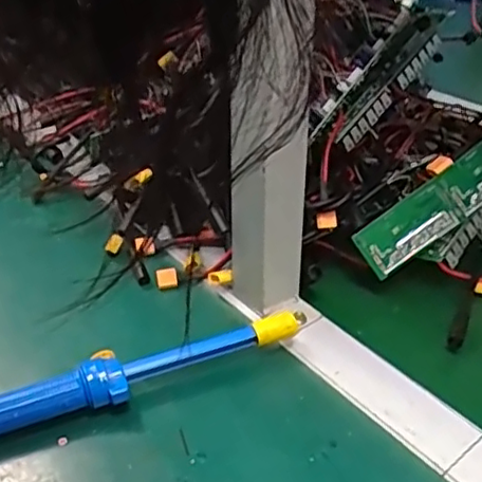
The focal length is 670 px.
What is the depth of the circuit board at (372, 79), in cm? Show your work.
Edge pixels: (437, 11), (310, 143)
Real size ≈ 16.3 cm
Apparent size = √((437 - 310)² + (143 - 11)²) = 183 px
Distance from the camera = focal length · real size / apparent size = 670 · 16.3 / 183 = 59.7 cm
